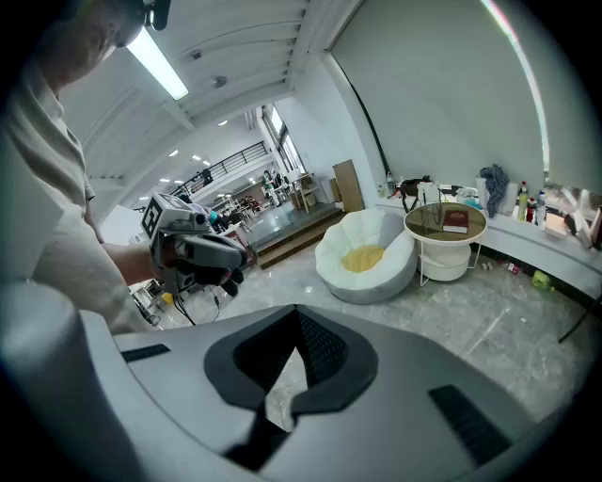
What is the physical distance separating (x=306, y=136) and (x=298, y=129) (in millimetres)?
375

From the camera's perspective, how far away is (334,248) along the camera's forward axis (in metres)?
1.406

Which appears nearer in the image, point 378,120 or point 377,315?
point 377,315

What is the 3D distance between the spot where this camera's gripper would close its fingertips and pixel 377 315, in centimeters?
111.2

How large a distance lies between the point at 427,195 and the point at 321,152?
219.7cm

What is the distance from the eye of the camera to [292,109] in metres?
2.600

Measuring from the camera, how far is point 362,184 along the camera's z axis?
2005 mm

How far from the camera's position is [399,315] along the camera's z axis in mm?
817

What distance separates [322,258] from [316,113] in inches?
96.89

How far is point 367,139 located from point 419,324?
206.7cm

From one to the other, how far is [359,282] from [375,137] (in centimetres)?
187.1

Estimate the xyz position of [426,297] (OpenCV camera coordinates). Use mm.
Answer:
(935, 435, 807)

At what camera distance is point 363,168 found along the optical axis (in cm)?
179.7

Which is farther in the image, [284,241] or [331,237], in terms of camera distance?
[284,241]

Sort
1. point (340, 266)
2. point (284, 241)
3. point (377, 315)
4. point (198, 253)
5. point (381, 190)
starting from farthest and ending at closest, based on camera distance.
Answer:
point (284, 241), point (381, 190), point (340, 266), point (377, 315), point (198, 253)

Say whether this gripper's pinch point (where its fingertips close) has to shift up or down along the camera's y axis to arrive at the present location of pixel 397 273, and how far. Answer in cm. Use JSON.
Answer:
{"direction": "down", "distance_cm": 19.4}

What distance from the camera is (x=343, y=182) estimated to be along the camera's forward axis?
8.066ft

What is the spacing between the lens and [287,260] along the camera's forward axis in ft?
7.412

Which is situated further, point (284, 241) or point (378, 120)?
point (284, 241)

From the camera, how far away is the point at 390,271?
0.906 metres

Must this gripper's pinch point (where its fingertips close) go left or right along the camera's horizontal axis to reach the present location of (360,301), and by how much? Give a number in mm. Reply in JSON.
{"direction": "right", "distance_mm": 484}

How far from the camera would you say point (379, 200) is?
181.7 cm

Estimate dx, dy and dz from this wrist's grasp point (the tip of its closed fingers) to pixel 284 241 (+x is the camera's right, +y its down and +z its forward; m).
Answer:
(-0.292, 0.002, 2.499)

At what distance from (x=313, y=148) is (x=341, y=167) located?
1.018m

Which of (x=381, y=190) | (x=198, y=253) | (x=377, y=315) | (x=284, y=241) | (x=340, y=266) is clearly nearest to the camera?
(x=198, y=253)

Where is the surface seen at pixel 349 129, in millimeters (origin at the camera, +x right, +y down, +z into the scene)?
(664, -1486, 1601)

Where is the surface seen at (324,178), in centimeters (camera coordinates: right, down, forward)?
(54.4, -140.4, 314.6)
